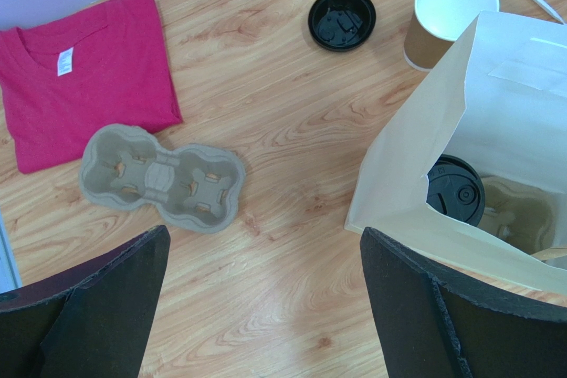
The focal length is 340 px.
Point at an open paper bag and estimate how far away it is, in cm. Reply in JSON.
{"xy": [493, 118], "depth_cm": 27.8}
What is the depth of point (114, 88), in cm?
47.5
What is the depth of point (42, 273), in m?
0.47
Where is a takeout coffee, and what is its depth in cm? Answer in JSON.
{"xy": [455, 191], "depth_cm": 30.9}
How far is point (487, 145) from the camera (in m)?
0.33
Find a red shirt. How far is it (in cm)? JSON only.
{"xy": [83, 79], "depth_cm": 48.2}
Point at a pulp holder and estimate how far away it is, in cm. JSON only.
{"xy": [521, 214], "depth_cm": 38.5}
